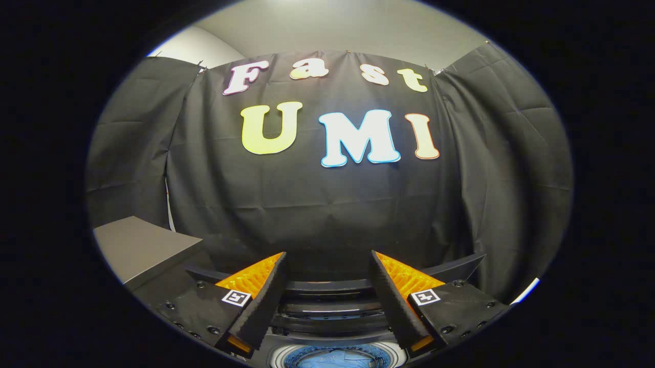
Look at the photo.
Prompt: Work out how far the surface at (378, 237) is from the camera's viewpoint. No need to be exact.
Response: Approximately 28 in.

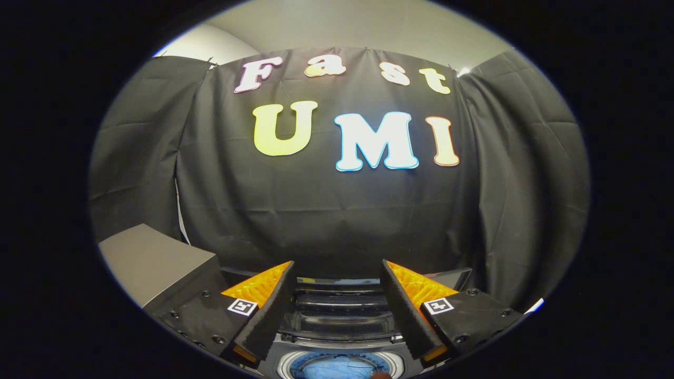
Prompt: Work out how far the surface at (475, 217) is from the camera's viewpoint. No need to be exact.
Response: Approximately 25 in.

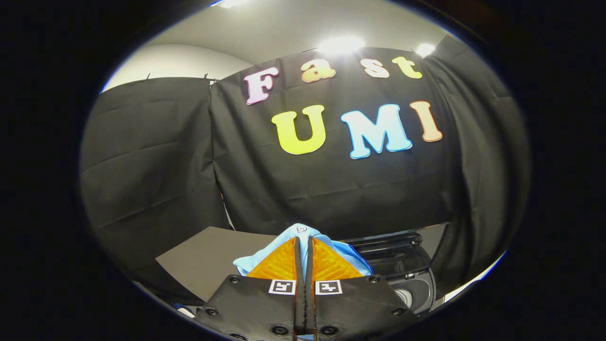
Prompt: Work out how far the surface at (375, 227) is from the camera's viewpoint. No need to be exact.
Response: Approximately 33 in.

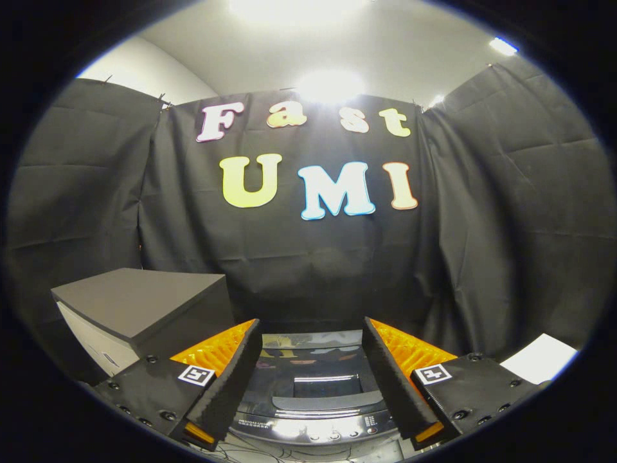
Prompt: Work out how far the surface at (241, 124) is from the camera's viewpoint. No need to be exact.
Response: Approximately 41 in.

